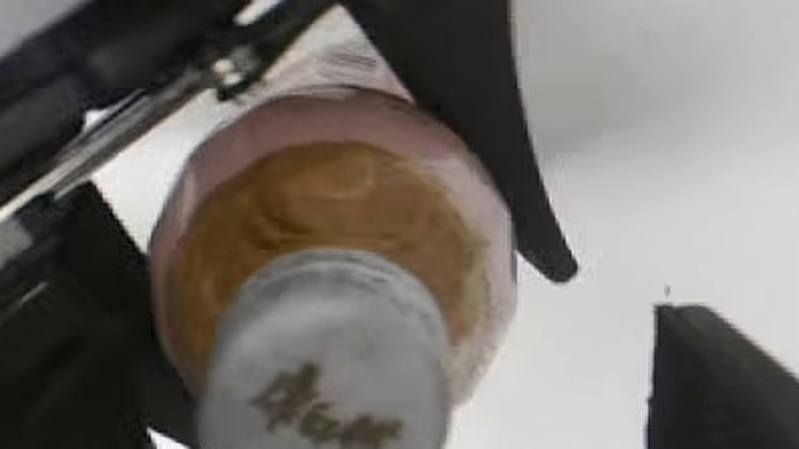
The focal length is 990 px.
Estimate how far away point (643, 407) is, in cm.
34.3
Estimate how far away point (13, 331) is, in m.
0.153
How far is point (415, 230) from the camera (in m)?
0.144
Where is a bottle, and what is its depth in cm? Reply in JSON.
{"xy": [335, 256], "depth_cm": 12.1}
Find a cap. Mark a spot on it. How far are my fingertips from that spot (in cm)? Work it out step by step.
Where the fingertips would meet: at (404, 387), depth ≈ 12.1 cm
Cap: at (325, 403), depth ≈ 11.0 cm
Ahead = object depth - fingertip depth = 11.0 - 12.1 = -1.1 cm
Right of the fingertips ≈ -0.9 cm
Down from the fingertips ≈ -0.1 cm
Distance = √(ahead² + right² + down²) = √((-1.1)² + (-0.9)² + (-0.1)²) = 1.4 cm
